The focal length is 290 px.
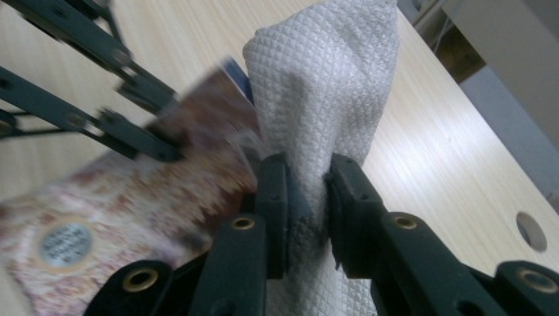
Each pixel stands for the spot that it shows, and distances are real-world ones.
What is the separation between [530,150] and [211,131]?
2209mm

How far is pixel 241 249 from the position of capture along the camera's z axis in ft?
0.197

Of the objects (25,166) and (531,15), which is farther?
(531,15)

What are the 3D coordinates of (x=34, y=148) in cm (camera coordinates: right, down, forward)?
(-15.3, -0.6, 17.8)

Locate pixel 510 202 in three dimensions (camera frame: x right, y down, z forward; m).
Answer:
(0.295, 0.056, 0.362)

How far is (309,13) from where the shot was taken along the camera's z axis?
92mm

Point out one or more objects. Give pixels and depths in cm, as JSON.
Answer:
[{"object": "white quilted cloth", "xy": [330, 84], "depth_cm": 9.0}]

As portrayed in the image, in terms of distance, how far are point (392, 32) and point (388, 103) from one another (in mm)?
275

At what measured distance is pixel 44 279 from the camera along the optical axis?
0.152m

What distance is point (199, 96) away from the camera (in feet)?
0.392

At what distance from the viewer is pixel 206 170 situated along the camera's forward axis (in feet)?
0.516

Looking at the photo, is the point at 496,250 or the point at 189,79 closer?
the point at 189,79

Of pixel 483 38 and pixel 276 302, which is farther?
pixel 483 38

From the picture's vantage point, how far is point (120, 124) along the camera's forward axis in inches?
4.94

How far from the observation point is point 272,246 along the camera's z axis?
0.246ft

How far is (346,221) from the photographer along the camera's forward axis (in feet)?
0.253

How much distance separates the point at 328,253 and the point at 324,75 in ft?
0.189

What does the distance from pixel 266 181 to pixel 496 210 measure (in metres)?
0.374
